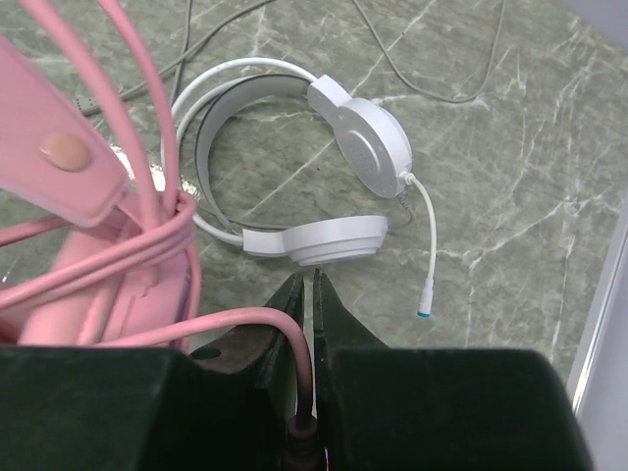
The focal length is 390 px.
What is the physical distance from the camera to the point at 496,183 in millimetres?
468

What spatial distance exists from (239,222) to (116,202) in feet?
0.866

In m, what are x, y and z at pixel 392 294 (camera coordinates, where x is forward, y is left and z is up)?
(0.422, -0.077, -0.067)

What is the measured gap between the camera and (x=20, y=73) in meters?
0.106

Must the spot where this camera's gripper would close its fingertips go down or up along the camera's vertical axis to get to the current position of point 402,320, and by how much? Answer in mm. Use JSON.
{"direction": "down", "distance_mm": 77}

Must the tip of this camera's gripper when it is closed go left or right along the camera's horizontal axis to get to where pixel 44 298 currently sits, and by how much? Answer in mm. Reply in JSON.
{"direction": "left", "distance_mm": 72}

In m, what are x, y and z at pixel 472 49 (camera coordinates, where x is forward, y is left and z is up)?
(0.473, -0.187, 0.227)

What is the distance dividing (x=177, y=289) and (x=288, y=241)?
0.192 meters

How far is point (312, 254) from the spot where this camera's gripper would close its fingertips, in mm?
171

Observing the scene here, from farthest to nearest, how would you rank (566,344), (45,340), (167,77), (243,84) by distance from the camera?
1. (566,344)
2. (167,77)
3. (243,84)
4. (45,340)

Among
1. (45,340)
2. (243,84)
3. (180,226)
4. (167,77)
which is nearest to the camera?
(45,340)

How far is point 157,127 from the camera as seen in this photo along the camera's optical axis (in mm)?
371

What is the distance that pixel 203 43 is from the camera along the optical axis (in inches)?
15.37

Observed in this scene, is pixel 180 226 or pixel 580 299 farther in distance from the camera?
pixel 580 299

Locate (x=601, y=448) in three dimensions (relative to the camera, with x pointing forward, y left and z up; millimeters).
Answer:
(477, -349, -269)

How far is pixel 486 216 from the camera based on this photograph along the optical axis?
46.1cm

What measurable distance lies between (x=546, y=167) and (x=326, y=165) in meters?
0.292

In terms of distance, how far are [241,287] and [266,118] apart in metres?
0.175

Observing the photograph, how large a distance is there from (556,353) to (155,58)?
1.856 ft

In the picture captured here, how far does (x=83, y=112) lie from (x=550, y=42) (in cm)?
56.3

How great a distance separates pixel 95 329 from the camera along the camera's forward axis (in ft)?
0.366

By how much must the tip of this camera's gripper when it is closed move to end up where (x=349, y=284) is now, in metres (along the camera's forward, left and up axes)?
(0.261, -0.036, -0.035)

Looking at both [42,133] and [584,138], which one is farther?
[584,138]

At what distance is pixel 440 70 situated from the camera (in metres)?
0.459

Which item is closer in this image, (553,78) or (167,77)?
(167,77)

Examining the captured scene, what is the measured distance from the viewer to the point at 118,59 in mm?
368

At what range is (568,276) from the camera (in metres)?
0.486
